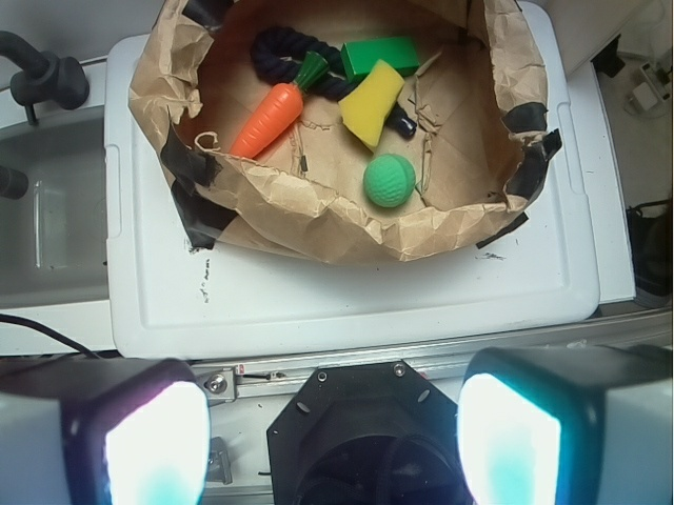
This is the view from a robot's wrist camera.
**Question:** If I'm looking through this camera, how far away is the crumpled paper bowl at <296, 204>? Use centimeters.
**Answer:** 18.6 cm or so.

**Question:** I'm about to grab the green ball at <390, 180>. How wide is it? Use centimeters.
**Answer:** 4.0 cm or so.

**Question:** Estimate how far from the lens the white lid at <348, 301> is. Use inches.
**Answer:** It's 11.0 in away.

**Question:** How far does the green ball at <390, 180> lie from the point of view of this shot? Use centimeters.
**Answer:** It's roughly 26.3 cm from the lens.

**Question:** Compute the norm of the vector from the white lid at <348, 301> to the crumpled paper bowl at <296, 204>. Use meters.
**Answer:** 0.118 m

